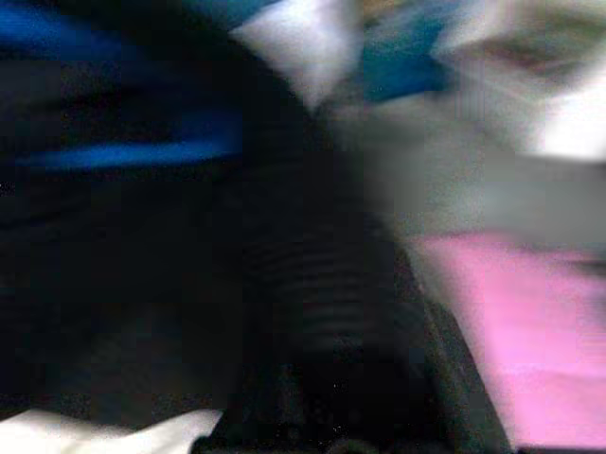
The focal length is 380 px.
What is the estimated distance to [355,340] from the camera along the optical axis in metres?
0.072

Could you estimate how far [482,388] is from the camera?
0.065 m

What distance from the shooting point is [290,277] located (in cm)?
9.2

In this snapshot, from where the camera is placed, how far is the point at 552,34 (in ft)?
3.004

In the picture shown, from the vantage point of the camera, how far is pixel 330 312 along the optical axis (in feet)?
0.260
